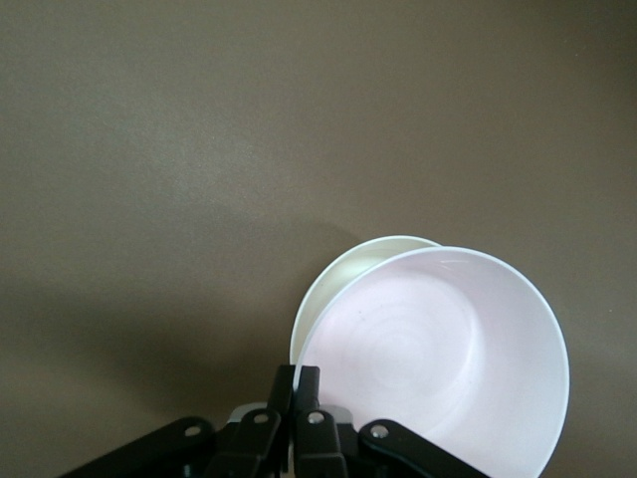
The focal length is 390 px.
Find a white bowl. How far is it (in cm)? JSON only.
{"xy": [441, 343], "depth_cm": 18.7}
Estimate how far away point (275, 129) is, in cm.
23.1
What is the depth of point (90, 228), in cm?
20.3
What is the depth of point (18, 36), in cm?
19.5
